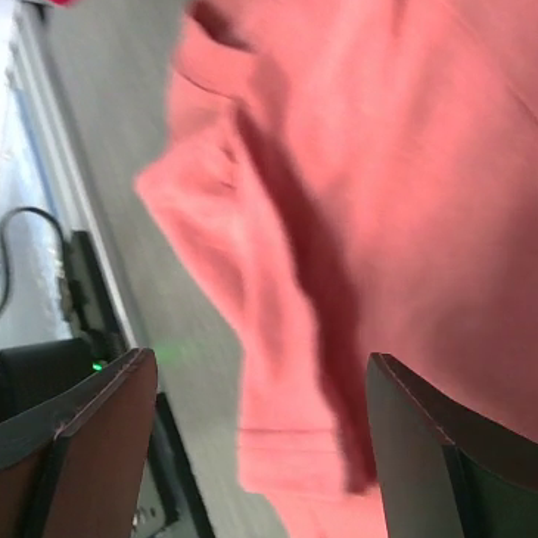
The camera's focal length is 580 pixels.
> Would a 8 centimetres advance of the TCP along its approach vector fall short of the pink cloth at pixel (x=448, y=156)? (Y/N)
N
> Would you need to slide right to line up with the pink cloth at pixel (x=448, y=156)? (Y/N)
Y
